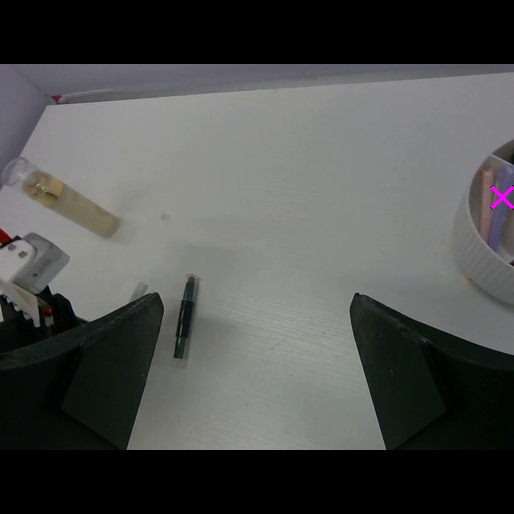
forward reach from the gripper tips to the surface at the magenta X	135 mm.
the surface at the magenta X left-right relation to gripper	Right.
